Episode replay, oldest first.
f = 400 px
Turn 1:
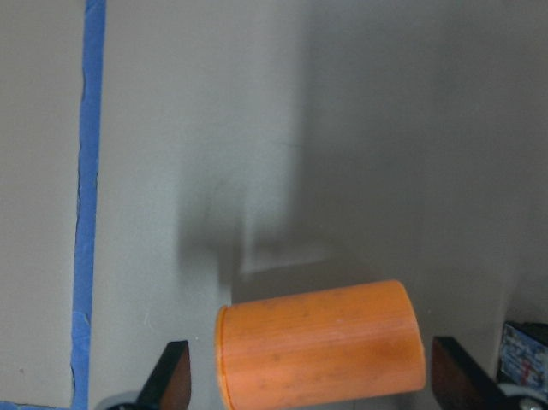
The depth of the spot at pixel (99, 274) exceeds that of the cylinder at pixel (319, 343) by 38 millimeters.
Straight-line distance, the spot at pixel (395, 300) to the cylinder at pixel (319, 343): 36 millimeters.
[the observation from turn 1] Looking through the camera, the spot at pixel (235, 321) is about 166 millimeters away.
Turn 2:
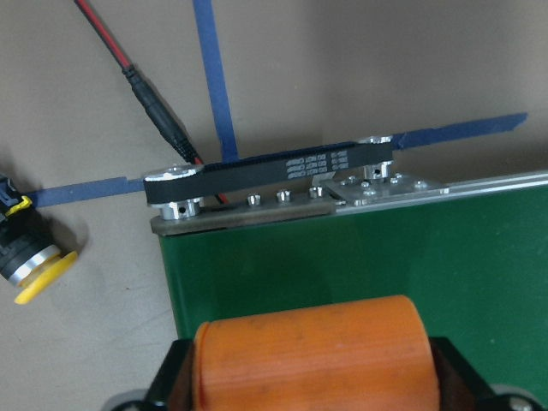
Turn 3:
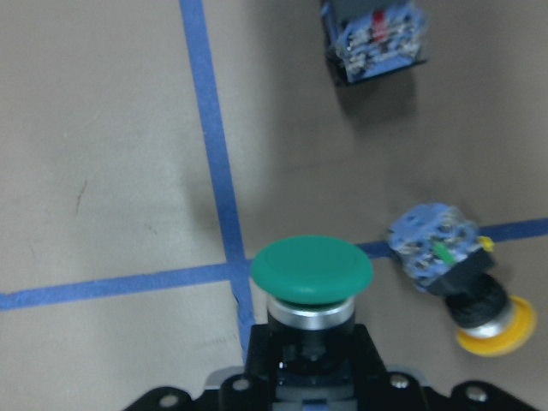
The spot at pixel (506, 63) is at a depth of 192 millimeters.
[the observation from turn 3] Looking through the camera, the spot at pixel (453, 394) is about 106 millimeters away.
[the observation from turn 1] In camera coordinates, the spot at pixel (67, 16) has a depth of 182 millimeters.
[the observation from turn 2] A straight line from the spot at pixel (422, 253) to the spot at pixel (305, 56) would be 128 millimeters long.
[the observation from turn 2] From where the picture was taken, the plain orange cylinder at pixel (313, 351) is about 133 millimeters away.
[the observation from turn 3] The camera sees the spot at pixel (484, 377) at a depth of 237 millimeters.
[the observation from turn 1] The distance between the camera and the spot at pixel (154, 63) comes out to 183 millimeters.
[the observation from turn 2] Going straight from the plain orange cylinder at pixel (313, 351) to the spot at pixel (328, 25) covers 179 millimeters.
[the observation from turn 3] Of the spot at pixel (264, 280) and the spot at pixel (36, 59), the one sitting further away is the spot at pixel (36, 59).
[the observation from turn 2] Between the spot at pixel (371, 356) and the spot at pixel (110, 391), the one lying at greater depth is the spot at pixel (110, 391).
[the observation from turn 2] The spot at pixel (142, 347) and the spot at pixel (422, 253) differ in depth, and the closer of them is the spot at pixel (422, 253).
